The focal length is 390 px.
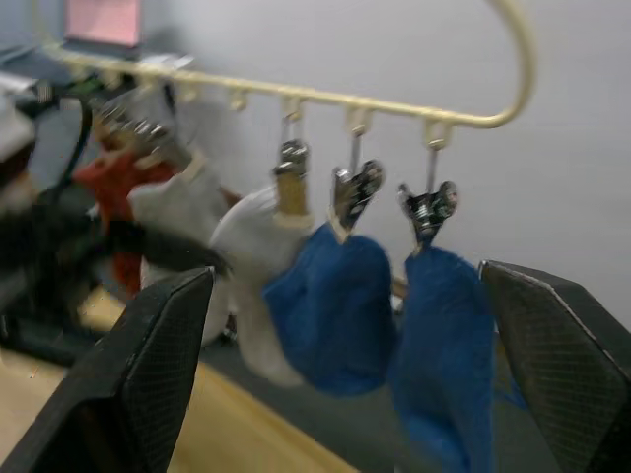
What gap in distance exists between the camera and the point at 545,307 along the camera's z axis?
76 mm

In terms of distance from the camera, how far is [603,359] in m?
0.061

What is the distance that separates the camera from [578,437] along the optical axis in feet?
0.219

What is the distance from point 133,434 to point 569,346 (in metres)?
0.077

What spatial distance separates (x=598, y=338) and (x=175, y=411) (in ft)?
0.258

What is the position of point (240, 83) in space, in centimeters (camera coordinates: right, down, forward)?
(-5.3, -10.3, 26.0)

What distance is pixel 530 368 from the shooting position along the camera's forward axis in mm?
81

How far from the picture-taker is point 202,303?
9.5 centimetres

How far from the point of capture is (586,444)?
6.5 centimetres

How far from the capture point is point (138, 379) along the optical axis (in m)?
0.063

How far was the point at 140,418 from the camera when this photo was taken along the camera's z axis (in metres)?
0.063

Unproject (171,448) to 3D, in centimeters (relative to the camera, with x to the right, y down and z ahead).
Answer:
(-2.8, 4.2, 7.4)

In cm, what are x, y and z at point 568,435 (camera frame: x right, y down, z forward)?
(4.6, 3.7, 6.9)

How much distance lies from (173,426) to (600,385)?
0.076 meters

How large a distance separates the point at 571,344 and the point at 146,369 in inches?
2.95

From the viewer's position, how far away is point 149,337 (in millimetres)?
67

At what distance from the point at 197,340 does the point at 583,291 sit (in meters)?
0.084
